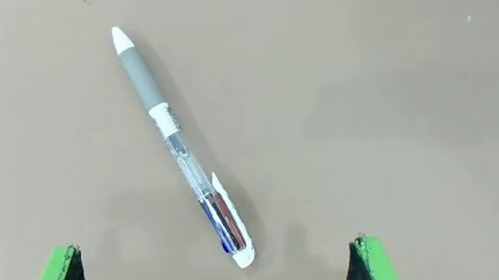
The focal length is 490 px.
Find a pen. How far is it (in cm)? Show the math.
Position in the image: (180, 146)
Endpoints: (117, 28), (250, 265)
Span in the image = √((250 - 117)² + (265 - 28)²) = 272 px
Real span ≈ 13.9 cm
Depth = focal length × real span / span in the image = 490 × 13.9 / 272 = 25.0 cm
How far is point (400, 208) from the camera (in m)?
0.23
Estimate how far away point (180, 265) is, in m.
0.24
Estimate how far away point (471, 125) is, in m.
0.23
